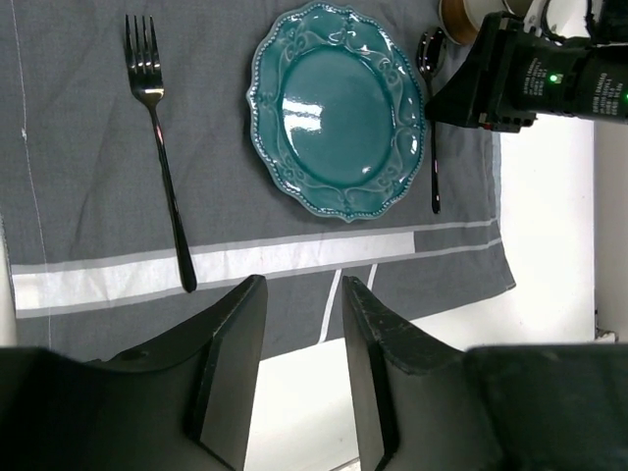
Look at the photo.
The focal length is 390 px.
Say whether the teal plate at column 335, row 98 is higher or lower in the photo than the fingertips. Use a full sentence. The teal plate at column 335, row 98 is higher in the photo.
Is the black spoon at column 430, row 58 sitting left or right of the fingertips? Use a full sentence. Relative to my fingers, the black spoon at column 430, row 58 is on my right.
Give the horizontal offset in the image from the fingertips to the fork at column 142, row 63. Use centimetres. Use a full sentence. I need to move sideways to line up with the fork at column 142, row 63, and the move is 13 centimetres left.
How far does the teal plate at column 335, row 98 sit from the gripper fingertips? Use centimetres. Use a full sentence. Distance from the claw tips to the teal plate at column 335, row 98 is estimated at 28 centimetres.
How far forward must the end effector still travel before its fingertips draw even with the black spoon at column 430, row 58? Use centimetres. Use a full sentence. Only counting the approach direction, the black spoon at column 430, row 58 is forward of the fingertip plane by 36 centimetres.
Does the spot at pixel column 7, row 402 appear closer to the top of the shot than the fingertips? No.
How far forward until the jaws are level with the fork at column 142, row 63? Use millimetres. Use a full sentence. For the fingertips to be even with the fork at column 142, row 63, the arm must advance 205 millimetres.
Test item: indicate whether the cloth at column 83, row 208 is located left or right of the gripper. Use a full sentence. The cloth at column 83, row 208 is positioned to the gripper's left.
